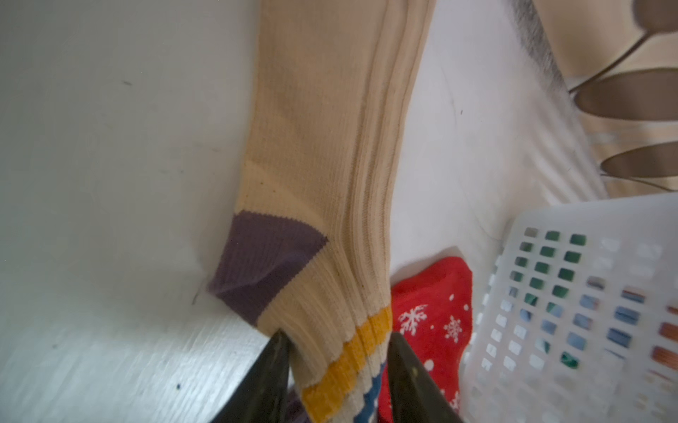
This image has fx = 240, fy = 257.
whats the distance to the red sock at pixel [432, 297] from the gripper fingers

~80 mm

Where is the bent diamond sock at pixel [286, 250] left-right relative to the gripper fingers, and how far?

Left 21 mm

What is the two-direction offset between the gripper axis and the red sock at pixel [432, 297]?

Right 59 mm and down 26 mm

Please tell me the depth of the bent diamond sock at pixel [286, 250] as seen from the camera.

~95 mm

